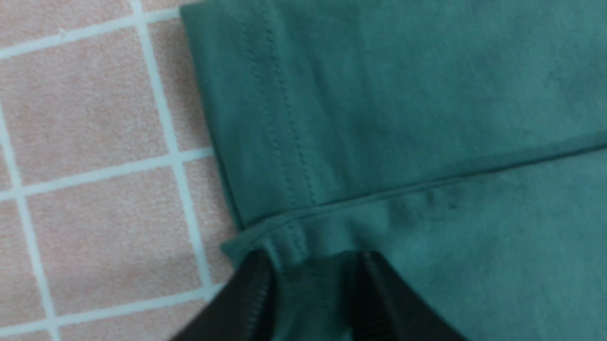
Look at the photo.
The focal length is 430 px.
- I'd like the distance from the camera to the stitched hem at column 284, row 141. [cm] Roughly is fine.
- 11 centimetres.
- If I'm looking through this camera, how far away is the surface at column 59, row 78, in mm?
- 121 millimetres.
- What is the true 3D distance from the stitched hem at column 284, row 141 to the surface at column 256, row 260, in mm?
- 32 millimetres.
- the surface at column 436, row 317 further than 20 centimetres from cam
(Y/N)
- N.
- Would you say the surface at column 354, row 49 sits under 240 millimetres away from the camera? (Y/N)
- Y.
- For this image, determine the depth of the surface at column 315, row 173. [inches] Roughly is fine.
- 5 inches.
